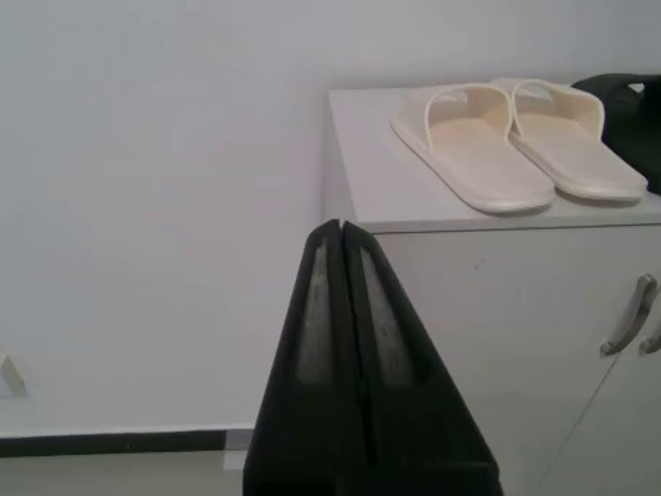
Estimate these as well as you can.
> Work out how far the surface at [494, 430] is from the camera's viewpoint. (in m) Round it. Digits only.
0.41
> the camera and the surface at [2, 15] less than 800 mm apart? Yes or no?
yes
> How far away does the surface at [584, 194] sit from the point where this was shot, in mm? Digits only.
281
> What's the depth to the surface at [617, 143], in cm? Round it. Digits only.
34
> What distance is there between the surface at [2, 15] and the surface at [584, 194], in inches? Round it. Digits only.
18
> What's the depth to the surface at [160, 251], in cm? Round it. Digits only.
53
